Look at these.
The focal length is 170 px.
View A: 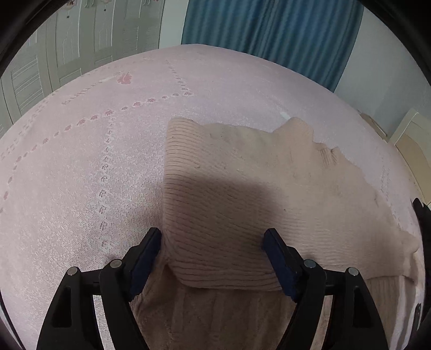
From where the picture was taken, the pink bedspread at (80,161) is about 13.7 cm away.
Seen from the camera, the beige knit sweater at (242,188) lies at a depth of 13.2 cm.
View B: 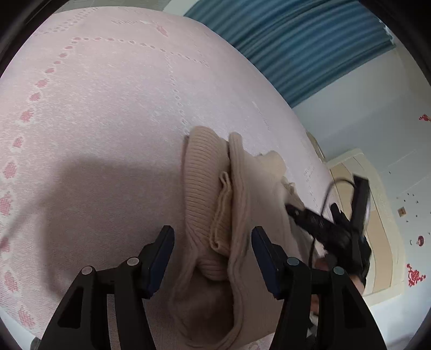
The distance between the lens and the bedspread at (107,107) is 12.2 cm.
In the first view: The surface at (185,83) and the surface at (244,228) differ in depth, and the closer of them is the surface at (244,228).
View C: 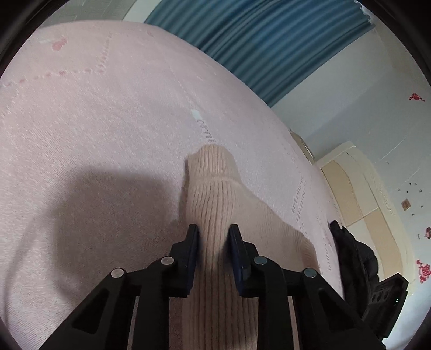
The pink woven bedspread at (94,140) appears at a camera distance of 12.8 cm.
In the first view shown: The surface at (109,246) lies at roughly 10.1 cm from the camera.
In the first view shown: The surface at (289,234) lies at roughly 12.2 cm from the camera.
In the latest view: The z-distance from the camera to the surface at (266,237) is 20.7 cm.
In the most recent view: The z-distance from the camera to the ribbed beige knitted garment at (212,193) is 14.3 cm.
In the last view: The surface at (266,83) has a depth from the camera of 157.2 cm.
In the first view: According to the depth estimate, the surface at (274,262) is 8.6 cm from the camera.
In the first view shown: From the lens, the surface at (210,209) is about 11.4 cm away.
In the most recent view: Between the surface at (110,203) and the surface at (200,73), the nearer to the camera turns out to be the surface at (110,203).
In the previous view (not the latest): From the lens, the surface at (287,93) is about 173.7 cm away.
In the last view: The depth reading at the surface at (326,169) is 149.2 cm.
